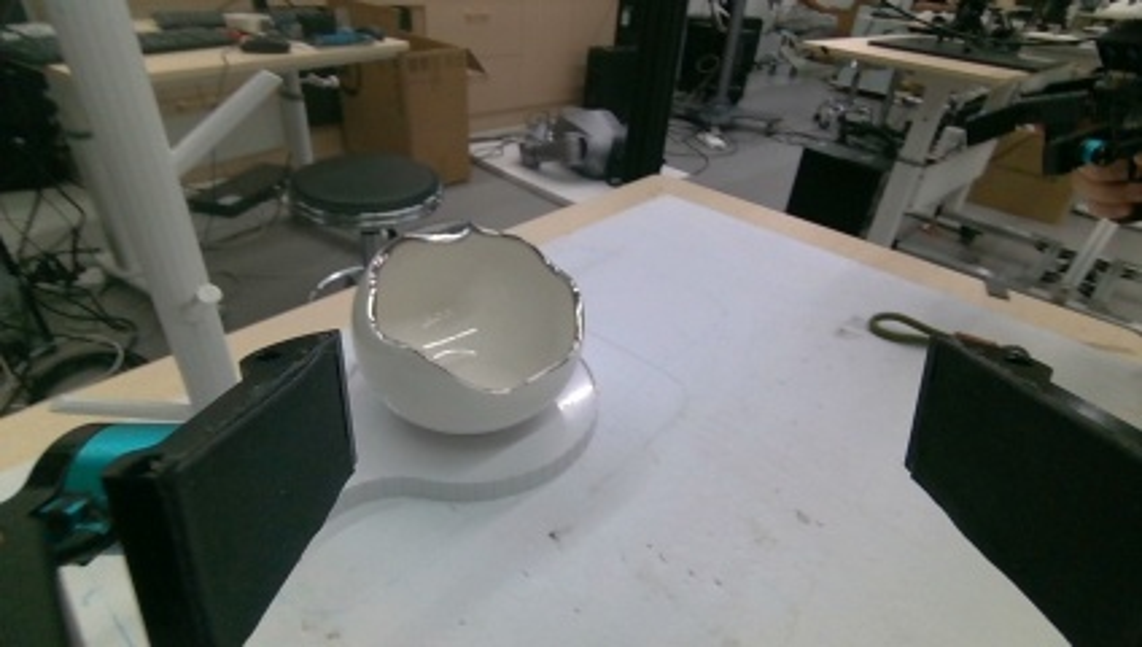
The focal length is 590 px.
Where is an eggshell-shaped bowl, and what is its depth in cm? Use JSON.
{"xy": [464, 305], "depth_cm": 38.1}
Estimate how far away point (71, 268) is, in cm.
160.6
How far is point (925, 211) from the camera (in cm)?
244.4
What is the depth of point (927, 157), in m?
1.971
